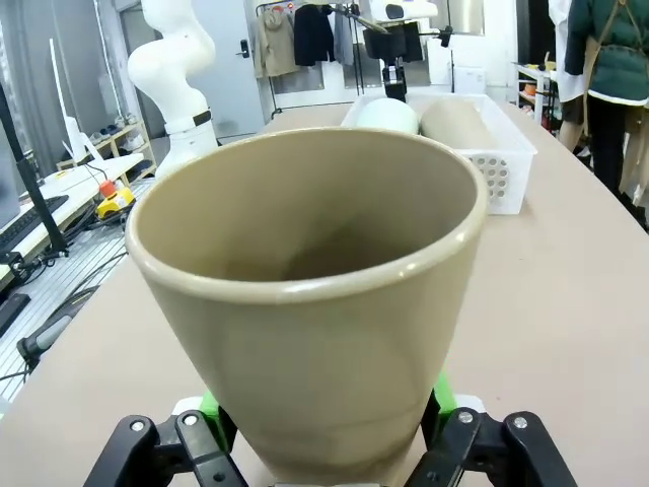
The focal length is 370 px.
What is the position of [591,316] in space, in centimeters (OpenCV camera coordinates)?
(20.2, 4.7, 23.0)

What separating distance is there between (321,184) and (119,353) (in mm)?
244

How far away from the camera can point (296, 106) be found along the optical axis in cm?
381.9

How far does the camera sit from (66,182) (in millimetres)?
1014

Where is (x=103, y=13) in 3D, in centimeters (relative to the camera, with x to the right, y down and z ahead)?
(-240.3, -256.5, 276.2)

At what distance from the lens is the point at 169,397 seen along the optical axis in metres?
0.223

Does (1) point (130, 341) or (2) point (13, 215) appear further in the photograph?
(2) point (13, 215)

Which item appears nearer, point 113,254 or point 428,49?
point 113,254

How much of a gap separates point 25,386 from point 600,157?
2.051 metres

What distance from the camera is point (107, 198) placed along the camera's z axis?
30.78 inches

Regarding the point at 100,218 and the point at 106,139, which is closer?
the point at 100,218

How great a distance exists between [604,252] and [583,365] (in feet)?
0.503

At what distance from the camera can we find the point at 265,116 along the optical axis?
3731 mm

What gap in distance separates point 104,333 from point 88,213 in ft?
2.056

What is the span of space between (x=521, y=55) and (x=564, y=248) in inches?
150.59

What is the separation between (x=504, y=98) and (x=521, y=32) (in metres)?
0.767

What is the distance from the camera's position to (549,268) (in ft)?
0.929

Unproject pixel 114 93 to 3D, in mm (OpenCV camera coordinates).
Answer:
(-2063, -1539, 2856)

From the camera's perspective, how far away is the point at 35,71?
79.48 inches

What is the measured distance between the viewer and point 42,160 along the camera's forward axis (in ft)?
7.525

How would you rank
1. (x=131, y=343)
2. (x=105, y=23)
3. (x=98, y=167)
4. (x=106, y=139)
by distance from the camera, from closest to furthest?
1. (x=131, y=343)
2. (x=98, y=167)
3. (x=106, y=139)
4. (x=105, y=23)

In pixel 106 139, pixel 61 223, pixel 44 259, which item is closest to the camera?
pixel 44 259

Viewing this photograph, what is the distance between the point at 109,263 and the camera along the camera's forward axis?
65.7 cm
